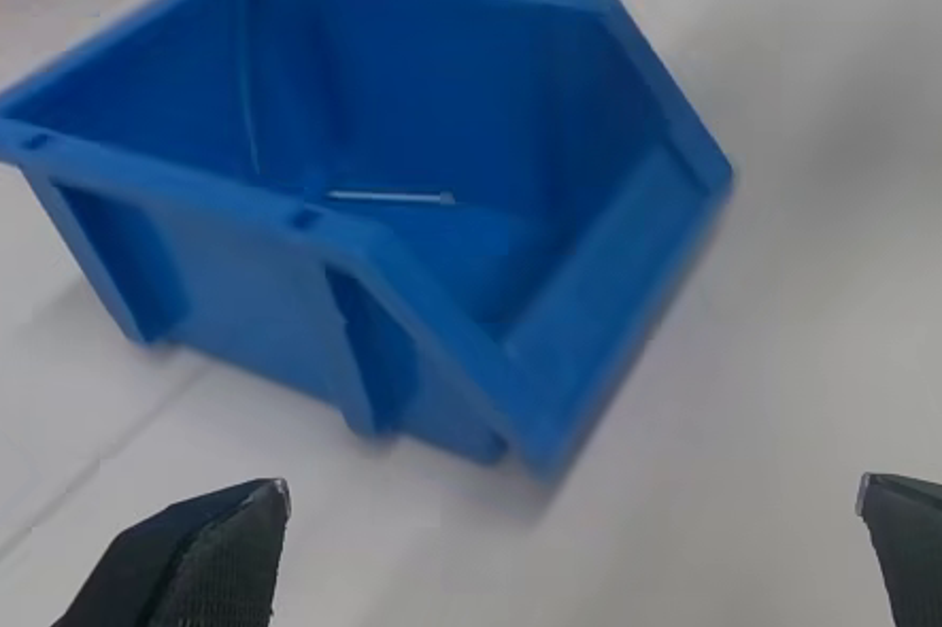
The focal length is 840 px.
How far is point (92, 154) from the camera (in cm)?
20.8
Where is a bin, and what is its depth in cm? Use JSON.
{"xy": [385, 234], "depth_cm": 17.3}
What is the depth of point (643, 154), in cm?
25.2
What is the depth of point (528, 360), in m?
0.201
